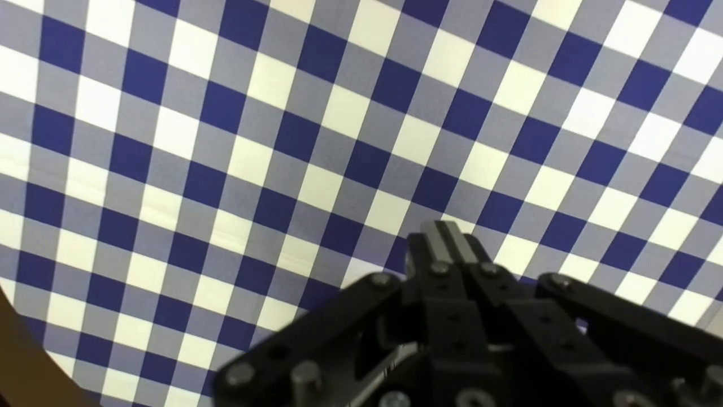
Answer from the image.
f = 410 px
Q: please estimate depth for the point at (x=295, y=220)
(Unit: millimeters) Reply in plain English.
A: The distance between the lens and the point at (x=295, y=220) is 473 millimeters.
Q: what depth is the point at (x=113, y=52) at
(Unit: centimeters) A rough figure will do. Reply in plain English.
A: Looking through the camera, the point at (x=113, y=52) is about 41 centimeters away.
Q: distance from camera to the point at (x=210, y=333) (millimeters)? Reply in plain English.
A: In camera coordinates, the point at (x=210, y=333) has a depth of 521 millimeters.
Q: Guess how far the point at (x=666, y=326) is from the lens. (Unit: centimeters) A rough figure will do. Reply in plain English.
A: Relative to the camera, the point at (x=666, y=326) sits at a depth of 10 centimeters.
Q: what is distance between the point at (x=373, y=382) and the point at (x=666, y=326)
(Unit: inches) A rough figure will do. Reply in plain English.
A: Straight-line distance, the point at (x=373, y=382) to the point at (x=666, y=326): 3 inches.
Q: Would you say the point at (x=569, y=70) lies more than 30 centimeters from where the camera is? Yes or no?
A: Yes.
